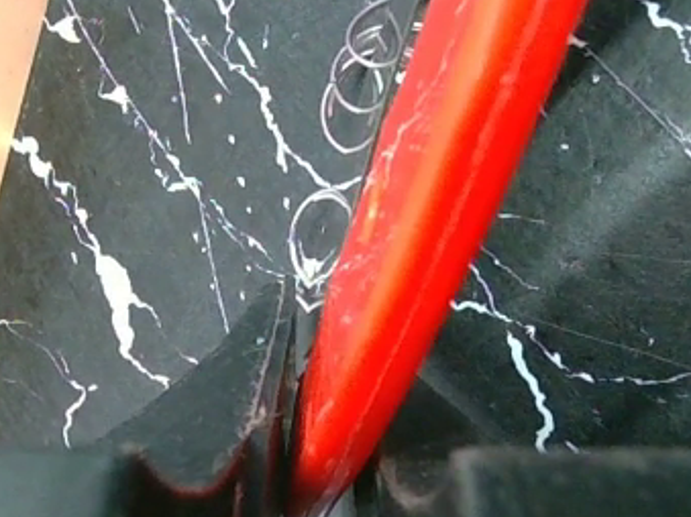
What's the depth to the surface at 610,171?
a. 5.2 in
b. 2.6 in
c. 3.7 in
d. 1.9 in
a

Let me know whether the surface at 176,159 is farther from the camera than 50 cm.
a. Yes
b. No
b

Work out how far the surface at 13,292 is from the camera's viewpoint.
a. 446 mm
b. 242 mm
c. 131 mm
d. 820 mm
b

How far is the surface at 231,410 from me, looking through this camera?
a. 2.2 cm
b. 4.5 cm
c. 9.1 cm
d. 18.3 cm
c

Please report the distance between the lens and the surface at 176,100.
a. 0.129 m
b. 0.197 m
b

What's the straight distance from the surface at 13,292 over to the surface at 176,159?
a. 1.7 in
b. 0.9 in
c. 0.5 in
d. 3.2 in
d

